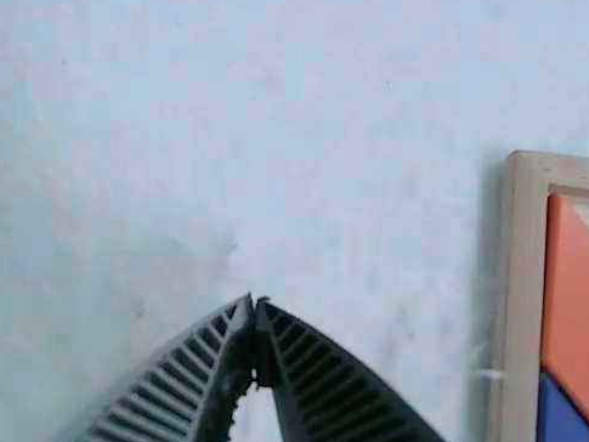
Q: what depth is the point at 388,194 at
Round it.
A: Approximately 6in
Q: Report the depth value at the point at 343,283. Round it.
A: Approximately 6in
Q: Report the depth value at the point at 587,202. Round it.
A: Approximately 6in
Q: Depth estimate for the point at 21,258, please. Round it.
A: Approximately 6in
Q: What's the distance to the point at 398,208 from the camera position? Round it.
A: Approximately 6in
